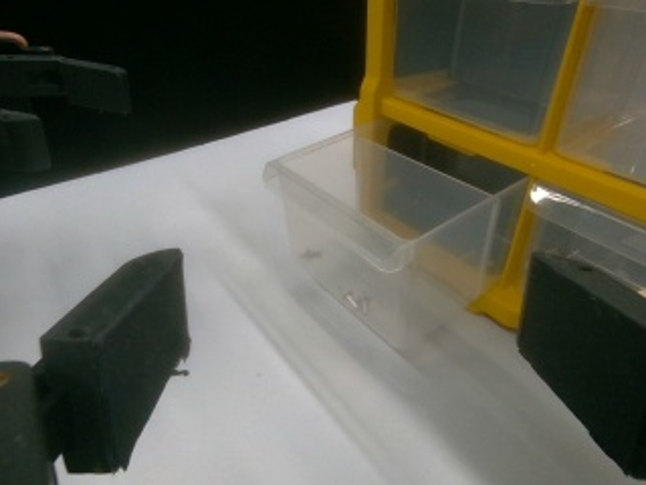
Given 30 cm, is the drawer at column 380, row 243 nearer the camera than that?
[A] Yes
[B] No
A
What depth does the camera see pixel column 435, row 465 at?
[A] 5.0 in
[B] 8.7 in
B
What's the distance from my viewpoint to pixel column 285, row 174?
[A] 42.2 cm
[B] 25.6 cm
B
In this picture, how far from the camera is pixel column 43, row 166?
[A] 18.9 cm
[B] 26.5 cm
A
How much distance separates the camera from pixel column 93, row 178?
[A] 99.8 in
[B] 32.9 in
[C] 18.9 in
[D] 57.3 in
C
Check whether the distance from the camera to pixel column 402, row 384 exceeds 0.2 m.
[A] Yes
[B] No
A
